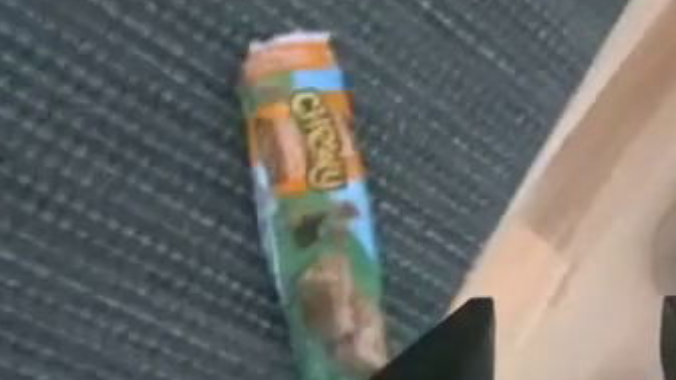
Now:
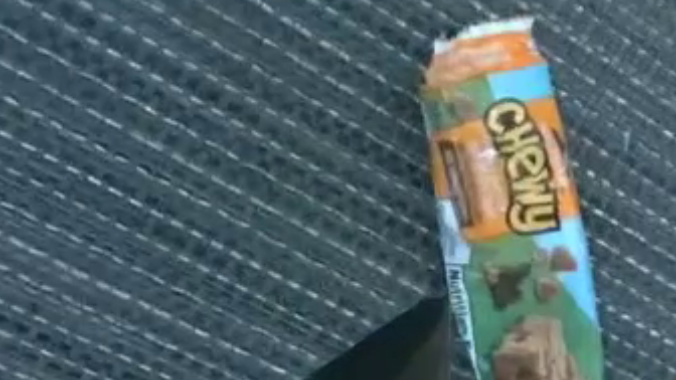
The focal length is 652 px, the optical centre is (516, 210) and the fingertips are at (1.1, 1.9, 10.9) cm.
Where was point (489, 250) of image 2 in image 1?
[292, 202]
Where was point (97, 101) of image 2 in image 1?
out of view
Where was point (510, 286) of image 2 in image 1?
[310, 231]
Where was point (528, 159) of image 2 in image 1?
[323, 135]
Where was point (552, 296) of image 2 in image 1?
[341, 238]
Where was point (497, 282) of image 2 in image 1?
[300, 227]
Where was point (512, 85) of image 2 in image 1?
[312, 80]
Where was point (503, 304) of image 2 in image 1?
[305, 245]
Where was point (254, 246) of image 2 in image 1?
[93, 200]
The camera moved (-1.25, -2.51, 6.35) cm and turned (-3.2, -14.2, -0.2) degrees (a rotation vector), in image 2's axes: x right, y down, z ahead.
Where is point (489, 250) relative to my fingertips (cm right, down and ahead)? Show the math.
In image 1: (292, 202)
Lens distortion: small
Corrected for the turn = (292, 202) rotated by (3.2, 14.2, 0.2) degrees = (462, 166)
Parallax in y = 166 − 250 = -84 px
Pixels from centre = 166 − 210 = -44 px
Depth = (focal length × move down − pixels from centre × move ahead) ÷ parallax = (652 × (-2.51) − (-44) × 6.35) ÷ (-84) = (-1636.52 − (-279.4)) ÷ (-84) = -1357.12 ÷ (-84) = 16.2 cm
Right of the camera = (x − centre x) × depth ÷ focal length = (489 − 516) × 16.2 ÷ 652 = -0.7 cm
Down from the camera = (y − centre y) × depth ÷ focal length = (250 − 210) × 16.2 ÷ 652 = 1.0 cm
Offset = (right, down, depth) − fingertips = (-0.7, 1.0, 16.2) − (1.1, 1.9, 10.9) = (-1.8, -0.9, 5.3) cm
Between the fingers? no
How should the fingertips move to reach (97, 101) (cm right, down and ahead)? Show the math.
In image 1: out of view, so can't triangulate
Estimated depth ≈ 15.6 cm
Right of the camera = (x − centre x) × depth ÷ focal length = (97 − 516) × 15.6 ÷ 652 = -10.0 cm
Down from the camera = (y − centre y) × depth ÷ focal length = (101 − 210) × 15.6 ÷ 652 = -2.6 cm
Offset = (right, down, depth) − fingertips = (-10.0, -2.6, 15.6) − (1.1, 1.9, 10.9) = (-11.1, -4.5, 4.7) cm
Between the fingers? no
